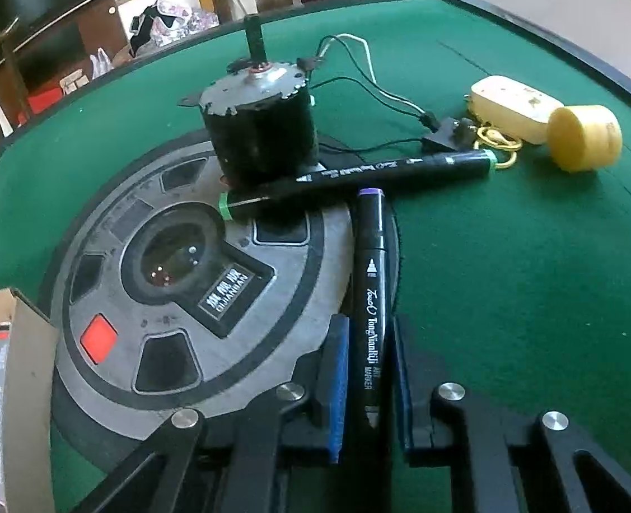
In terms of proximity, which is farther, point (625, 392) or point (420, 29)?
point (420, 29)

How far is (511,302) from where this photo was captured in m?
0.12

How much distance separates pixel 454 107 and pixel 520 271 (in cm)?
13.5

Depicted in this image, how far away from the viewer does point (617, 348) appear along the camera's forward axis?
98 millimetres

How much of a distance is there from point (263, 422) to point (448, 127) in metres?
0.17

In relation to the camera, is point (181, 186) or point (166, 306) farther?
point (181, 186)

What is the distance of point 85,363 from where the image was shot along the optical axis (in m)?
0.14

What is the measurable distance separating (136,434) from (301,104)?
16.3 cm

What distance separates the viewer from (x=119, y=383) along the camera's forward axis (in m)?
0.13

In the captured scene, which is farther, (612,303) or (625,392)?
(612,303)

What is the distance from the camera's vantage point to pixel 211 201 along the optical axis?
0.600ft

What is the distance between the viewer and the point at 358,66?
262mm

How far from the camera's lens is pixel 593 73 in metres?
0.22

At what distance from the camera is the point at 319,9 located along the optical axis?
400mm

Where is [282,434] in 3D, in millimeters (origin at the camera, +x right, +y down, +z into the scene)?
(-9, 40, 71)

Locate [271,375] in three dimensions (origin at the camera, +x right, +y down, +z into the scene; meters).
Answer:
(-0.017, 0.044, 0.123)

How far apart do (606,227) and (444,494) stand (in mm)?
151
